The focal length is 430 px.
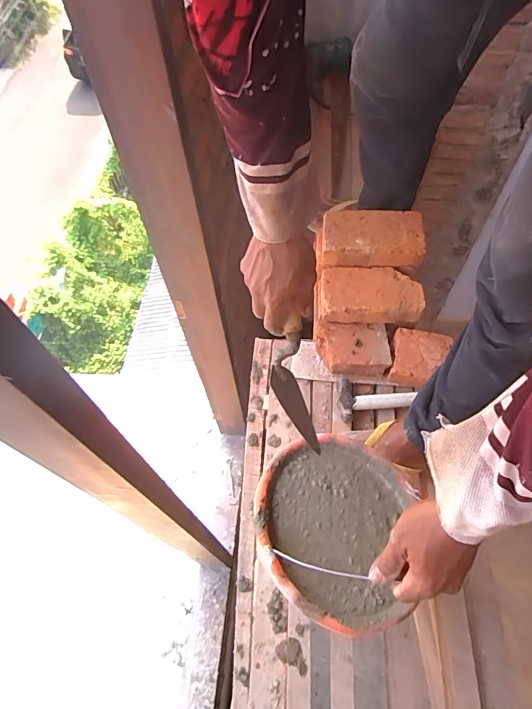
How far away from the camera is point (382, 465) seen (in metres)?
0.647

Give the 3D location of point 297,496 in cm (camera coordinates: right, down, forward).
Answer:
(4.7, 20.8, 63.2)

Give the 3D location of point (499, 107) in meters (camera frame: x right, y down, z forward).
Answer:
(0.923, -0.977, 1.704)

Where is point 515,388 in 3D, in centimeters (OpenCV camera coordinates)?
(19.8, 2.7, 34.1)

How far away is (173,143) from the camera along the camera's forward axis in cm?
76.9

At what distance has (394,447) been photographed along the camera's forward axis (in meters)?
0.759

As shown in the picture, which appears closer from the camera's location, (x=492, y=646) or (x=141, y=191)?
(x=492, y=646)

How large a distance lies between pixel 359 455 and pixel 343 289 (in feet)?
1.197

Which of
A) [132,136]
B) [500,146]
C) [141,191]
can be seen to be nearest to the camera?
[132,136]

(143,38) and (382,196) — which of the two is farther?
(382,196)

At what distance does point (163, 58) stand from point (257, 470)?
81.0 cm

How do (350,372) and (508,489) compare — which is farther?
(350,372)

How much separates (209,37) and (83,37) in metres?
0.412

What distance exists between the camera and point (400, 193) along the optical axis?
895mm

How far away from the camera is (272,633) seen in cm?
67.5

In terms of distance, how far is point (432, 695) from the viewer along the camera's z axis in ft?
2.083

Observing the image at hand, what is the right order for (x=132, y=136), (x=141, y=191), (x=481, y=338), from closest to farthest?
(x=481, y=338)
(x=132, y=136)
(x=141, y=191)

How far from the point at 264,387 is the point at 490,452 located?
2.234 ft

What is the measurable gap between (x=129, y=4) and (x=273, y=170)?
400 millimetres

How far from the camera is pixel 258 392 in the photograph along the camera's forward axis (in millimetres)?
997

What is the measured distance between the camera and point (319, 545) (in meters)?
0.600

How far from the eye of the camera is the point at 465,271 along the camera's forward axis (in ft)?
8.404

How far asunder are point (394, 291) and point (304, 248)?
0.449 metres
